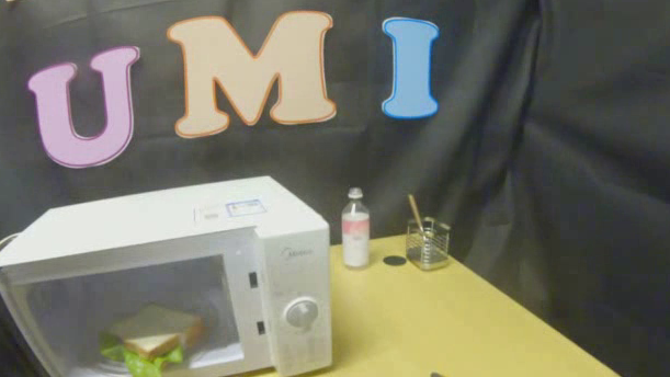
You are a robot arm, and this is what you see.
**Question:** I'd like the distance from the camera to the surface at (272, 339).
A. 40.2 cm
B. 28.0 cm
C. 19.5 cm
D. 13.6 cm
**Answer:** A. 40.2 cm

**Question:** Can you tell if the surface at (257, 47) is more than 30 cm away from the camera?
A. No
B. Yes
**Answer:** B. Yes

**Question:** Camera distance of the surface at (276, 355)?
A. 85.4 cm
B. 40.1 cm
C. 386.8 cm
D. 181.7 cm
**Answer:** B. 40.1 cm

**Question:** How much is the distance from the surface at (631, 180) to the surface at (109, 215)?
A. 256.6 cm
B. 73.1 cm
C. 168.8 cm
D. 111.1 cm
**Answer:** D. 111.1 cm

